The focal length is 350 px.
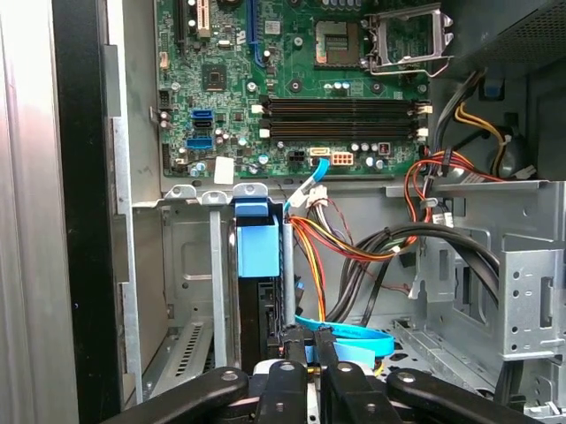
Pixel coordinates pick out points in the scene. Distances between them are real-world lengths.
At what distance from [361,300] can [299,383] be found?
0.252 metres

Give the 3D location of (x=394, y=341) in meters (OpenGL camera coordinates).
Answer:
(0.102, -0.114, -0.317)

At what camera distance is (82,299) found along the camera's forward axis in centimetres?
15.5

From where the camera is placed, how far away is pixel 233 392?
0.319 feet

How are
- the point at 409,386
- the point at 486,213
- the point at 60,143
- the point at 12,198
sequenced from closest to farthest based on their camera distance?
the point at 409,386 → the point at 60,143 → the point at 486,213 → the point at 12,198

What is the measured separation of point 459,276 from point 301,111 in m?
0.218

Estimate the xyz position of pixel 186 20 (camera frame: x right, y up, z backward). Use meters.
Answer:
(-0.083, 0.168, -0.298)

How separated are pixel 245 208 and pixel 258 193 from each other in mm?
10

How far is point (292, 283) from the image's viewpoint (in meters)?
0.193

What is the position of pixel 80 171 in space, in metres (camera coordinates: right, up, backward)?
(-0.088, 0.020, -0.152)

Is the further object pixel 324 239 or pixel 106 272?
pixel 324 239

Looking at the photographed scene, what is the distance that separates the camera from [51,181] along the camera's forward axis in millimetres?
315

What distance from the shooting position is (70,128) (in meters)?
0.150

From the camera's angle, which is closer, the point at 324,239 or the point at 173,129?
the point at 324,239

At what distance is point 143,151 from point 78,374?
0.532 ft

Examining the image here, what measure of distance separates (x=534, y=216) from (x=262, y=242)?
0.165 metres

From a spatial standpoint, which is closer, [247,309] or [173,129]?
[247,309]

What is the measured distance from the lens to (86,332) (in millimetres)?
156

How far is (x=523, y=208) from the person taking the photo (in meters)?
0.216

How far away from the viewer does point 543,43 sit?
26.2 centimetres

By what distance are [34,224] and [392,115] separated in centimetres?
34.0

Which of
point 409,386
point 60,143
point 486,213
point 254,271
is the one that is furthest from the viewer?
point 486,213

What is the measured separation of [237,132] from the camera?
0.310m
